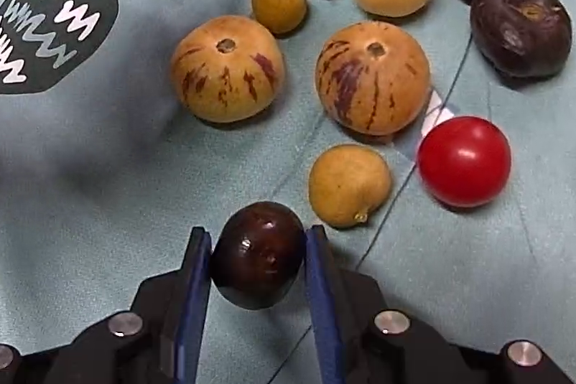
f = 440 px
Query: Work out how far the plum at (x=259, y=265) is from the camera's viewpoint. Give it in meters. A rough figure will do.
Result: About 0.11 meters.
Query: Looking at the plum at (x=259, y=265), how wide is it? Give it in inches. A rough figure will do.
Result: About 1 inch.
